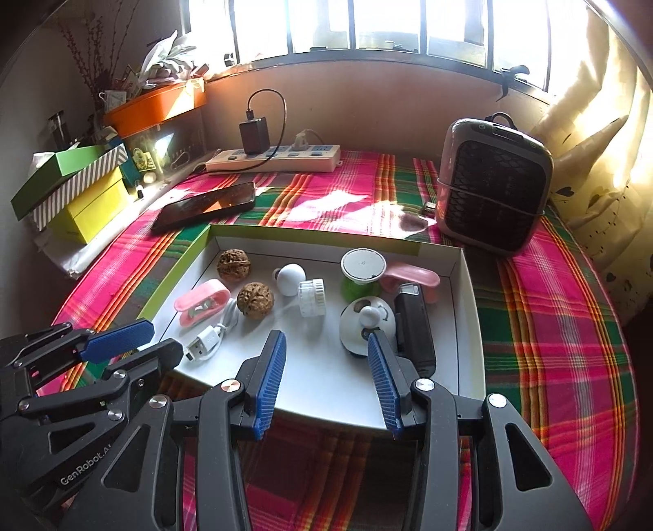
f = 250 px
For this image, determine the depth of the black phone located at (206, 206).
I'd estimate 31.1 cm.

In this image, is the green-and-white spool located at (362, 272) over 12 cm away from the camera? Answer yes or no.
yes

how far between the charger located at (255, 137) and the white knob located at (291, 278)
Just about 32.8 cm.

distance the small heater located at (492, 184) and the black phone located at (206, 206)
I get 34.2 cm.

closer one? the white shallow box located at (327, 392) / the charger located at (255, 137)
The white shallow box is the nearer one.

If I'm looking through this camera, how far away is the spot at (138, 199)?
About 41.3 cm.

